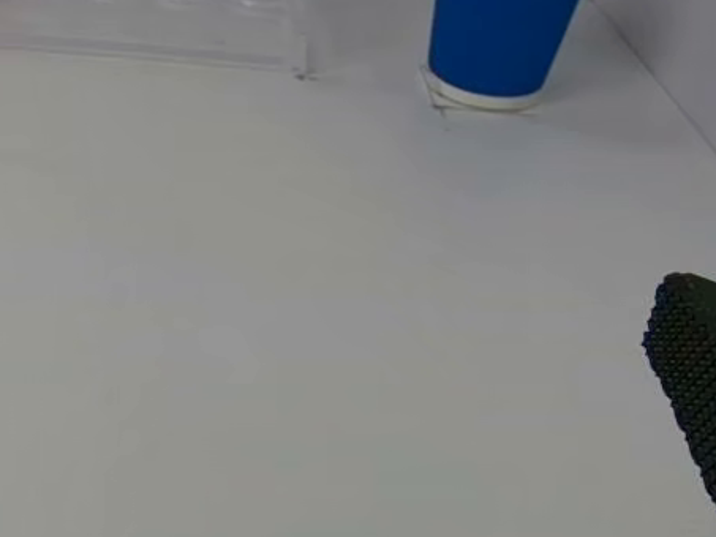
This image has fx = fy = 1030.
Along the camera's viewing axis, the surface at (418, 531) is 28.8 cm out.
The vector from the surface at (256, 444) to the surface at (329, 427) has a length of 2.5 cm.
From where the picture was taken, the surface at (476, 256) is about 41.8 cm away.
